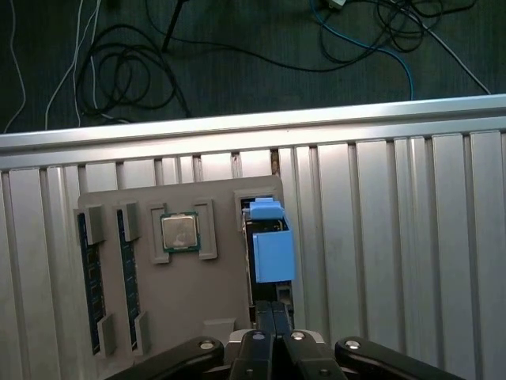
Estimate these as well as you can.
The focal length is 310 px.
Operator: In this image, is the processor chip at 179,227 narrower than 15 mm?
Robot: No.
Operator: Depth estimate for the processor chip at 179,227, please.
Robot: Roughly 0.301 m.
